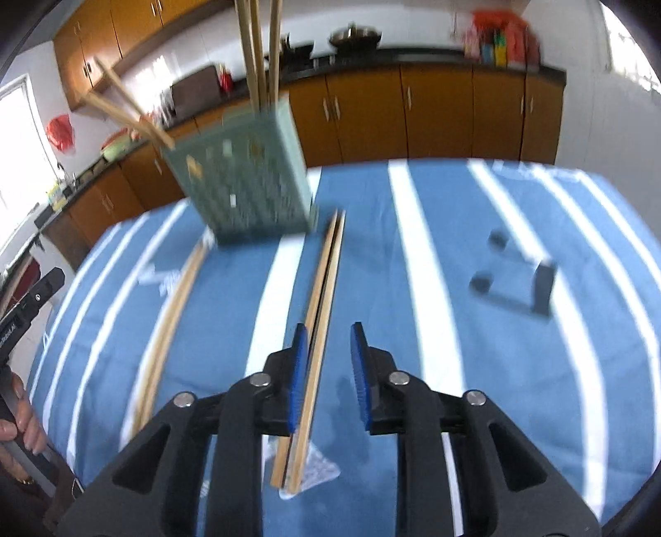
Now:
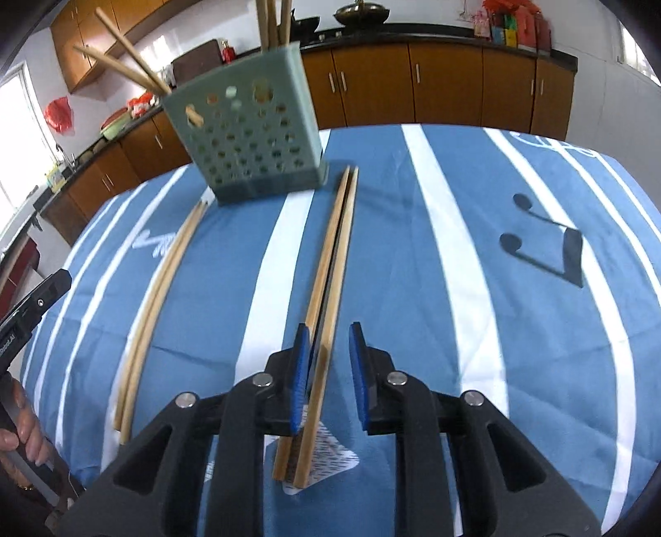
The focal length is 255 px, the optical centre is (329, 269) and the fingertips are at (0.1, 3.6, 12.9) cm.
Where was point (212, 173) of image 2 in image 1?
[212, 220]
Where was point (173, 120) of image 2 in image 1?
[175, 170]
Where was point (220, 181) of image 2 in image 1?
[220, 229]
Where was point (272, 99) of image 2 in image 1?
[264, 155]
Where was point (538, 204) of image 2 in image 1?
[512, 241]
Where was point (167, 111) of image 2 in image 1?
[170, 160]
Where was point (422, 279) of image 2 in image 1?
[397, 322]
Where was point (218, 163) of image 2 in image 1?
[217, 212]
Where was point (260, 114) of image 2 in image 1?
[254, 168]
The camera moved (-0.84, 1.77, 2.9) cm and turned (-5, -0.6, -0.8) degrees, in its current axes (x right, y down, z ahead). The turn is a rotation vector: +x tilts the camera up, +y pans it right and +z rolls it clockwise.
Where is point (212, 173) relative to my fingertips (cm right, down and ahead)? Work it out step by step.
Match in image 1: (212, 220)
Lens distortion: too large to triangulate
Estimated depth: about 23.4 cm
Right of the camera: about -12.3 cm
Down from the camera: about -10.1 cm
From the fingertips = (right, down, depth) - fingertips = (-12.3, -10.1, 23.4) - (0.1, 3.6, 12.9) = (-12.4, -13.7, 10.5) cm
Between the fingers? no
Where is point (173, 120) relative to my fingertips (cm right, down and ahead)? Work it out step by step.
Match in image 1: (175, 170)
Lens distortion: too large to triangulate
Estimated depth: about 17.6 cm
Right of the camera: about -14.8 cm
Down from the camera: about -14.1 cm
From the fingertips = (right, down, depth) - fingertips = (-14.8, -14.1, 17.6) - (0.1, 3.6, 12.9) = (-14.9, -17.7, 4.7) cm
Between the fingers? no
